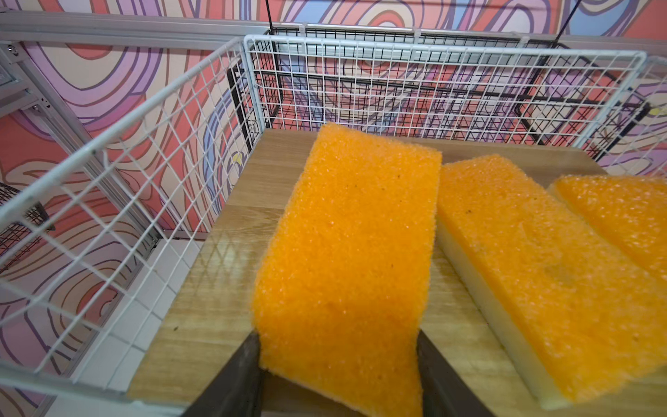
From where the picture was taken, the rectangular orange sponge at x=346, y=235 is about 0.093 metres away.
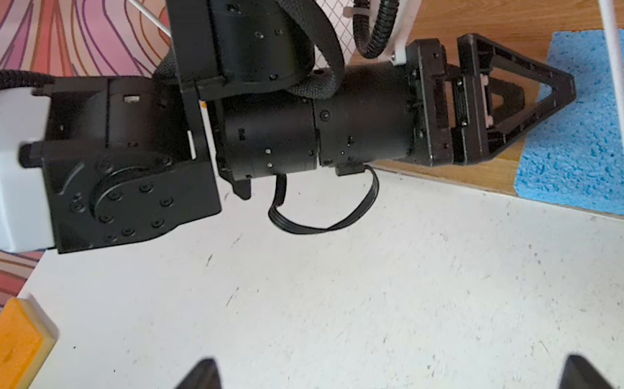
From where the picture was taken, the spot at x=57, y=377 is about 0.577 metres away.
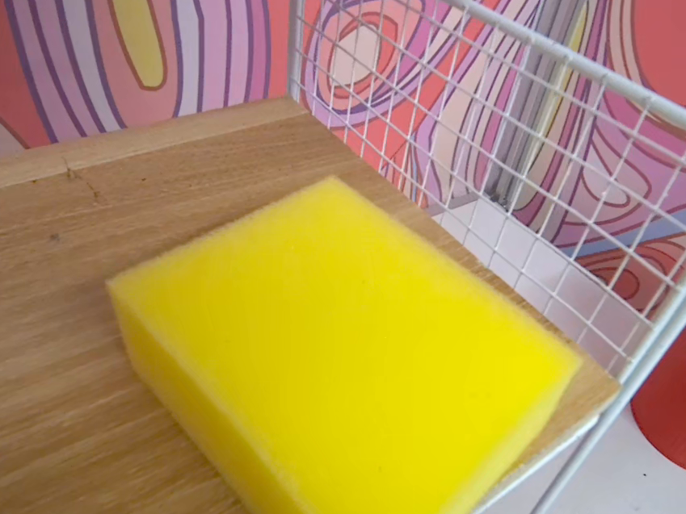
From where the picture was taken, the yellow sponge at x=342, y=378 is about 0.110 metres away.
